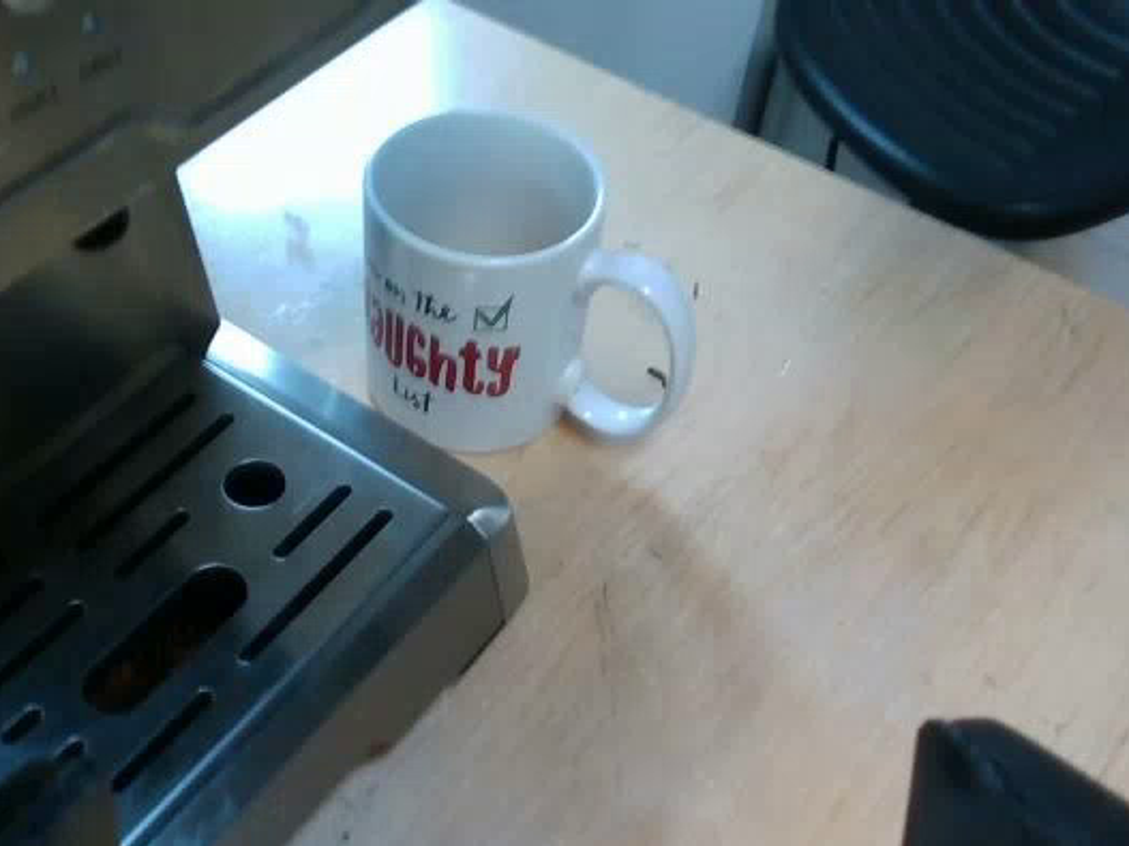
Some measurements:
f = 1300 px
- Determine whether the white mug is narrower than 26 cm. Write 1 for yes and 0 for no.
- 1
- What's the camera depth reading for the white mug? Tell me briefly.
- Roughly 40.8 cm.
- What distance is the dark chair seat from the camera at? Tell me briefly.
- 93.7 cm or so.
